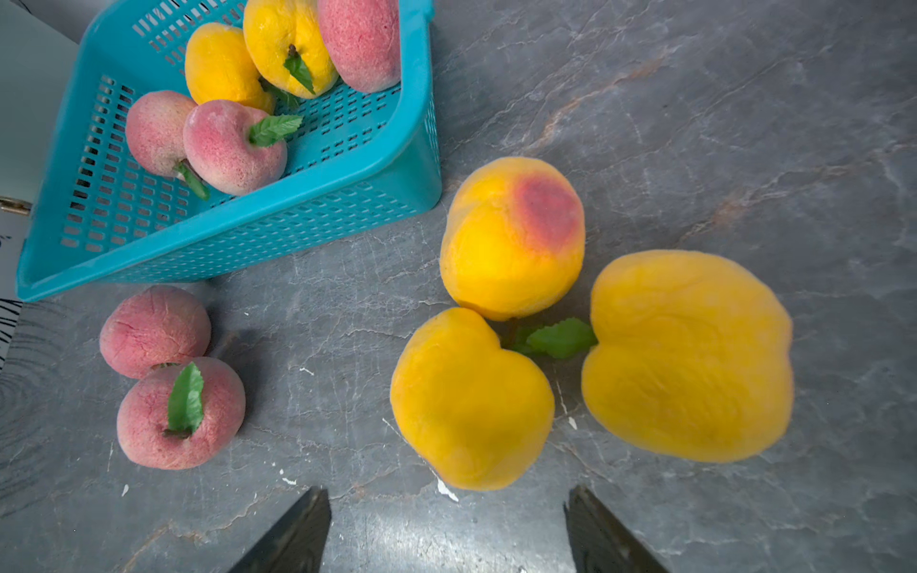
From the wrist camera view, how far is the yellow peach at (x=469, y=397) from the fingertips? The yellow peach at (x=469, y=397) is 43 millimetres away.
